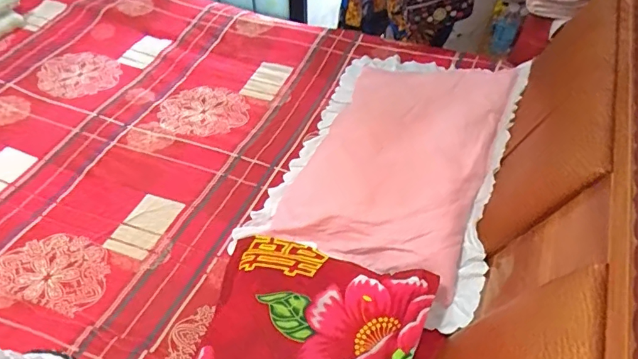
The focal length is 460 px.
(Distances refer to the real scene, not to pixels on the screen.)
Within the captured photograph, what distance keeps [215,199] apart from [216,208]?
24 mm

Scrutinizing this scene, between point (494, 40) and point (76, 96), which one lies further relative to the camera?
point (494, 40)

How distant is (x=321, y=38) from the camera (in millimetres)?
1489

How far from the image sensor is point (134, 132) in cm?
117.8

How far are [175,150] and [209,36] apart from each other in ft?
1.660

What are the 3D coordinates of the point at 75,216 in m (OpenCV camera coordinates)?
(-0.556, 0.084, 1.042)

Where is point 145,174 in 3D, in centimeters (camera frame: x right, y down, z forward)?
(-42.3, -1.3, 111.7)

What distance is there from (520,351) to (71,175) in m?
1.034

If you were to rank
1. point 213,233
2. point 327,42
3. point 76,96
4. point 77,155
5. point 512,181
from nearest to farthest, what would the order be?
point 512,181 < point 213,233 < point 77,155 < point 76,96 < point 327,42

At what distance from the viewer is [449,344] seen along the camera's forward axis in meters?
0.763

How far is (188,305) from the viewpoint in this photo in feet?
3.009

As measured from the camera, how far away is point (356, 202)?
0.916m

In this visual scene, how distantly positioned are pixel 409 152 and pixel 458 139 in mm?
126

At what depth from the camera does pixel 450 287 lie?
82.7cm

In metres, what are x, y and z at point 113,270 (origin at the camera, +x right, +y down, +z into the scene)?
(-0.428, 0.189, 0.952)

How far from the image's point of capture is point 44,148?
1.187m

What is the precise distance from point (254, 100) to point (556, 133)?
81.4 centimetres

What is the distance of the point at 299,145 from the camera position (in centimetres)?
119.7

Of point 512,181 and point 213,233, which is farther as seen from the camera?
point 213,233

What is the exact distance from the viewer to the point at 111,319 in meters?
0.879

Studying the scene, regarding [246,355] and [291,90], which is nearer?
[246,355]

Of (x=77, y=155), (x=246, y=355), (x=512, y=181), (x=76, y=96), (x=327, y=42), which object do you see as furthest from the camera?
(x=327, y=42)

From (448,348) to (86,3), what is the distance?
154.9cm
